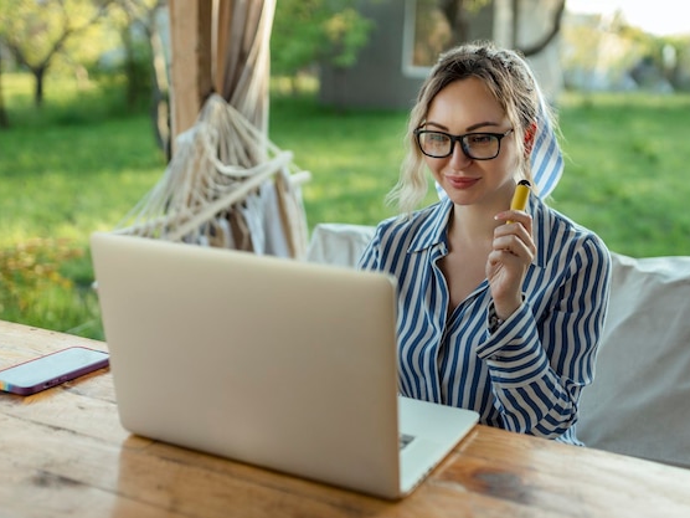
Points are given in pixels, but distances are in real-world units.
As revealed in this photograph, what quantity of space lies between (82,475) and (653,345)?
1274 millimetres

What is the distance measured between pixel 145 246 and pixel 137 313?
0.10 m

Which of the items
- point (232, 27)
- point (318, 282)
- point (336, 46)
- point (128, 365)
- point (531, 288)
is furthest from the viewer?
point (336, 46)

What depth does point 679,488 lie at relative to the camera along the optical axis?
120cm

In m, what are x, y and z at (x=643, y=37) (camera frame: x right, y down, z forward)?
(1.62, -1.20, 5.10)

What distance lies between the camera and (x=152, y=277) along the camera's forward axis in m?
1.19

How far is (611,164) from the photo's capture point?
5.41m

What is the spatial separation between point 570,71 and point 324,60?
4.87 feet

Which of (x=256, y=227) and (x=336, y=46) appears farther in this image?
(x=336, y=46)

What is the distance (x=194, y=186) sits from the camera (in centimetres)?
294

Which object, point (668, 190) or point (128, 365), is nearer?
point (128, 365)

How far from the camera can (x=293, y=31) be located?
5.58 m

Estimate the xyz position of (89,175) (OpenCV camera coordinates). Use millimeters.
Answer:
(-1491, -486, 5465)

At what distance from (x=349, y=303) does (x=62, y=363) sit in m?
0.75

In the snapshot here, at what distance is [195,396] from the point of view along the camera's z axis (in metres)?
1.23

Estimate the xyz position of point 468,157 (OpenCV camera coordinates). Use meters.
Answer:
(0.21, -0.17, 1.61)

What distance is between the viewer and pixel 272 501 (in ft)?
3.81

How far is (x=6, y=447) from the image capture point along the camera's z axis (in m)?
1.32

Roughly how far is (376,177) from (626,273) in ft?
11.8

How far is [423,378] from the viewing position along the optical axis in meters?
1.71

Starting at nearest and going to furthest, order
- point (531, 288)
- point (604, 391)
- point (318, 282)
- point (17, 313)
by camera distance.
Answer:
point (318, 282), point (531, 288), point (604, 391), point (17, 313)

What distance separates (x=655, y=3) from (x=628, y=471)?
13.8 ft

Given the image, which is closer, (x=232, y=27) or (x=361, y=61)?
(x=232, y=27)
